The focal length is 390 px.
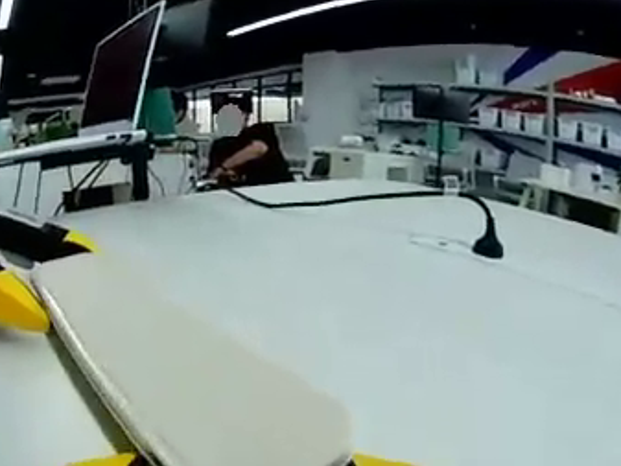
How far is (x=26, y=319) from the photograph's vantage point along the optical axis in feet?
0.556

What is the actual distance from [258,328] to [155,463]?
0.134 metres

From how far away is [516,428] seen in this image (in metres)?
0.141

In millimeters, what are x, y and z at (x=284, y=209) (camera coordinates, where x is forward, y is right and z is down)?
(591, -39, -37)

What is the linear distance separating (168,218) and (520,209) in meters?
0.795

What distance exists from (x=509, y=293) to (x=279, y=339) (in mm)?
214

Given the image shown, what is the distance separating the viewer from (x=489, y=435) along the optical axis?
138mm

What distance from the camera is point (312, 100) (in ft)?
19.097

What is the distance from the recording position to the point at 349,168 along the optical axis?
3.477 metres

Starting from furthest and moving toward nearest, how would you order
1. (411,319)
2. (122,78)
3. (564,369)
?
(122,78) → (411,319) → (564,369)

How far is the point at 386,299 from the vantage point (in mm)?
277

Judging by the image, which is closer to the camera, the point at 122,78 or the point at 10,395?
the point at 10,395

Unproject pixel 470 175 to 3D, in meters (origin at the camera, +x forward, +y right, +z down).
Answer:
(4.372, 1.934, -0.722)

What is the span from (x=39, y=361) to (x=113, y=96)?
2.086 ft

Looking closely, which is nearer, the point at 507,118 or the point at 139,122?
the point at 139,122

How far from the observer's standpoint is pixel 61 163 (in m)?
0.553

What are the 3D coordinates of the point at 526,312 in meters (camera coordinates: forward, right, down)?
(0.268, 0.172, 0.055)

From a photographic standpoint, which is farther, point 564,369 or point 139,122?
point 139,122

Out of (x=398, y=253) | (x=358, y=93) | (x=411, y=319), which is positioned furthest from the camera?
(x=358, y=93)

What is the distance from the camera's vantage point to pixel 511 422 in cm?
14.5

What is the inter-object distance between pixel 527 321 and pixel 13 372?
1.089 ft

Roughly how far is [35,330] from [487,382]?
0.248 metres

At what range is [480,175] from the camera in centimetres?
439.6
